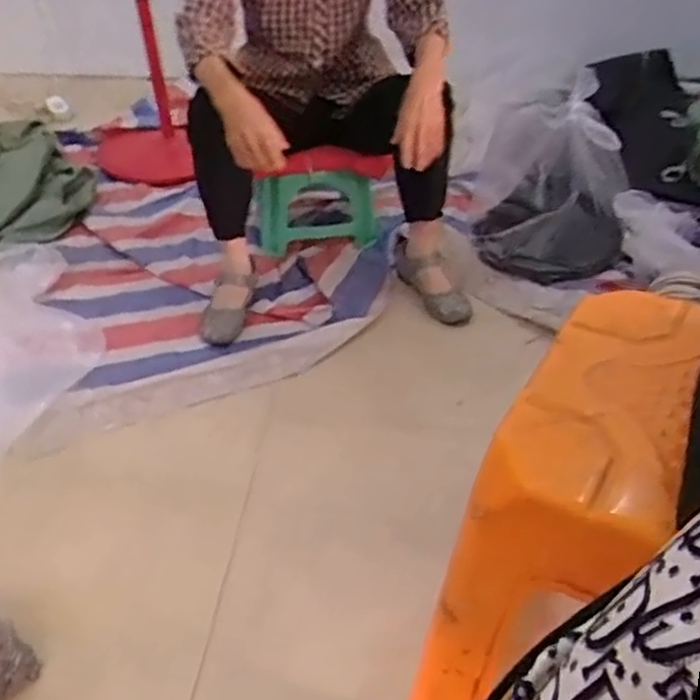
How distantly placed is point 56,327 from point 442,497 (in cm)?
77.7

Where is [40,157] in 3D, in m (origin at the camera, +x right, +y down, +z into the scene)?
(-0.836, -0.519, 2.006)

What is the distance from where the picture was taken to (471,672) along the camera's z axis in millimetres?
617

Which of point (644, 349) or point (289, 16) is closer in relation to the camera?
point (644, 349)

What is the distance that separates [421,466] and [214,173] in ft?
2.40

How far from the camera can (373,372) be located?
52.18 inches

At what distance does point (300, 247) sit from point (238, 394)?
0.49m

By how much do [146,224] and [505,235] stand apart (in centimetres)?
82.7

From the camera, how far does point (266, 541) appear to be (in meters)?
0.92

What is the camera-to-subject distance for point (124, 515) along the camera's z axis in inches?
44.42

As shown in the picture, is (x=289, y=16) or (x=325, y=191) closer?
(x=289, y=16)

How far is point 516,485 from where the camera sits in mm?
508

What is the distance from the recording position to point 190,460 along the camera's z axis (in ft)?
3.92

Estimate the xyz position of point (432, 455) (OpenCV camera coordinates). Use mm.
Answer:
(138, 176, 1244)

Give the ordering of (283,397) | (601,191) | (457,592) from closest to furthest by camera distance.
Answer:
(457,592) → (283,397) → (601,191)

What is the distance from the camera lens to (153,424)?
1.21 metres

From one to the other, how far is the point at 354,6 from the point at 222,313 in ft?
2.02

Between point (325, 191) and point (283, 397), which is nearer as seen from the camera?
point (283, 397)

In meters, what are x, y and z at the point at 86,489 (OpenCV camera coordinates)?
(-0.397, 0.210, 1.121)

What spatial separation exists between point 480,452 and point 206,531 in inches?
18.19

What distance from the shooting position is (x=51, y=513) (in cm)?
108.0

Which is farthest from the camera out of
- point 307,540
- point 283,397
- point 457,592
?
point 283,397

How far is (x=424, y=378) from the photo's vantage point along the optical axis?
1322 mm
